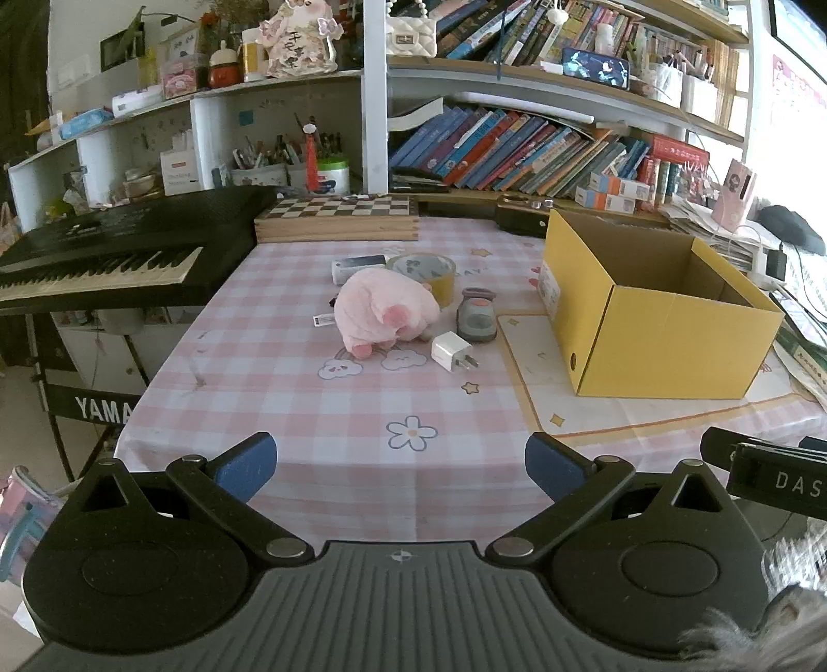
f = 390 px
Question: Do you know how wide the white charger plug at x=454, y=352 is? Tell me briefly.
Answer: Around 42 mm across.

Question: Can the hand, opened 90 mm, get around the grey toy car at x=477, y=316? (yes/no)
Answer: Yes

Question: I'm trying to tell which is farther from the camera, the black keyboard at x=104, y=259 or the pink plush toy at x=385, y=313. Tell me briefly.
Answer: the black keyboard

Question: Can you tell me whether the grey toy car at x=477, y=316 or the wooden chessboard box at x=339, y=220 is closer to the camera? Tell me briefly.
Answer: The grey toy car.

